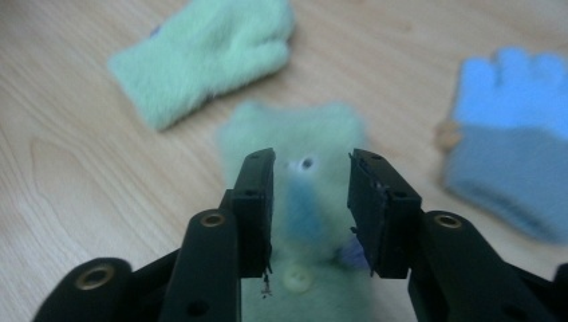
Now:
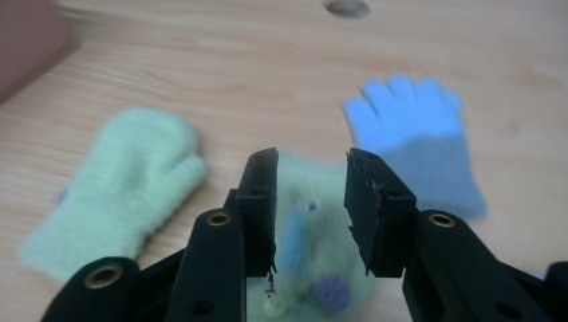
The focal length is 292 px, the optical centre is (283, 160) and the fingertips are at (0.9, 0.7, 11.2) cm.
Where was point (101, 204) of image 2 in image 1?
[182, 49]
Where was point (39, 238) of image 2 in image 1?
[126, 57]
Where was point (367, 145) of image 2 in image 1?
[465, 111]
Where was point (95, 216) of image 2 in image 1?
[174, 57]
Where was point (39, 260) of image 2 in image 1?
[120, 75]
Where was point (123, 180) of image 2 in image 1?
[209, 36]
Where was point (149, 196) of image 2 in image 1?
[225, 61]
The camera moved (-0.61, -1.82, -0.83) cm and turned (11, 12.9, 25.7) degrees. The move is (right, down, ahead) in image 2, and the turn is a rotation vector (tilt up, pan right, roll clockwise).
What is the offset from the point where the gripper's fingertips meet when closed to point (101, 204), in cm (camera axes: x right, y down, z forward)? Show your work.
In image 1: (182, 49)
Lens distortion: small
Without the rotation = (182, 49) rotated by (-11, -12.9, -25.7) degrees = (78, 172)
Disparity in y = 172 − 204 = -32 px
Pixels from centre = 172 − 160 = 12 px
Depth = (focal length × move down − pixels from centre × move ahead) / disparity = (292 × (-1.82) − 12 × (-0.83)) / (-32) = (-531.44 − (-9.96)) / (-32) = -521.48 / (-32) = 16.3 cm
Right of the camera = (x − centre x) × depth / focal length = (101 − 283) × 16.3 / 292 = -10.2 cm
Down from the camera = (y − centre y) × depth / focal length = (204 − 160) × 16.3 / 292 = 2.5 cm
From the fingertips = (right, down, depth) − fingertips = (-10.2, 2.5, 16.3) − (0.9, 0.7, 11.2) = (-11.1, 1.8, 5.1) cm
Between the fingers? no
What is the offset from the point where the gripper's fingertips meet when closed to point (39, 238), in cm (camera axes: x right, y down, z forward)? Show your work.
In image 1: (126, 57)
Lens distortion: small
Without the rotation = (126, 57) rotated by (-11, -12.9, -25.7) degrees = (13, 207)
Disparity in y = 207 − 238 = -31 px
Pixels from centre = 207 − 160 = 47 px
Depth = (focal length × move down − pixels from centre × move ahead) / disparity = (292 × (-1.82) − 47 × (-0.83)) / (-31) = (-531.44 − (-39.01)) / (-31) = -492.43 / (-31) = 15.9 cm
Right of the camera = (x − centre x) × depth / focal length = (39 − 283) × 15.9 / 292 = -13.3 cm
Down from the camera = (y − centre y) × depth / focal length = (238 − 160) × 15.9 / 292 = 4.2 cm
From the fingertips = (right, down, depth) − fingertips = (-13.3, 4.2, 15.9) − (0.9, 0.7, 11.2) = (-14.2, 3.5, 4.7) cm
Between the fingers? no
